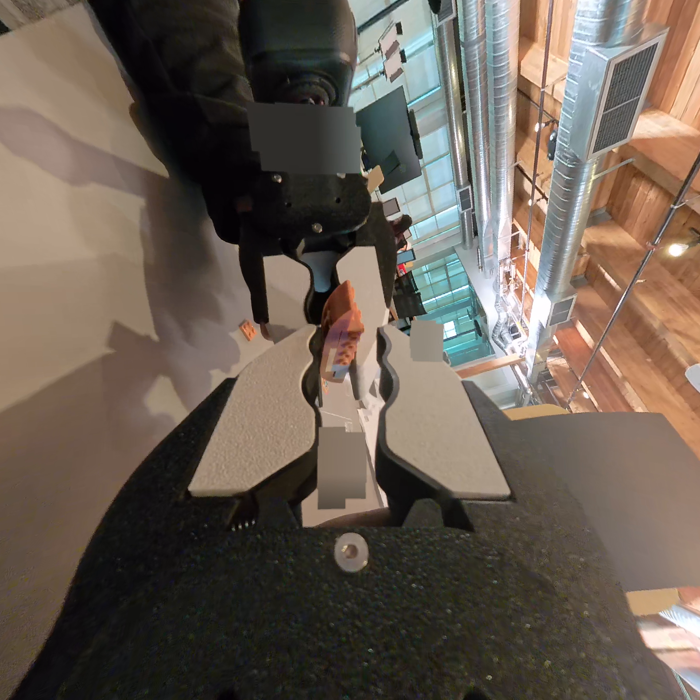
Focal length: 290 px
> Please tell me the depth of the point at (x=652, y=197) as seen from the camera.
Looks like 3.008m.
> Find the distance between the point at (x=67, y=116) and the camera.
Maybe 0.179m.
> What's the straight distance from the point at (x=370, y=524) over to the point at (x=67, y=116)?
Best guess: 0.376m.
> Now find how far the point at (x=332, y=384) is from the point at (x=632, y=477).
~0.598m
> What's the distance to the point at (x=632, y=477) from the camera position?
0.547m from the camera.
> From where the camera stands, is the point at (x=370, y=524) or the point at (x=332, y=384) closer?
the point at (x=370, y=524)
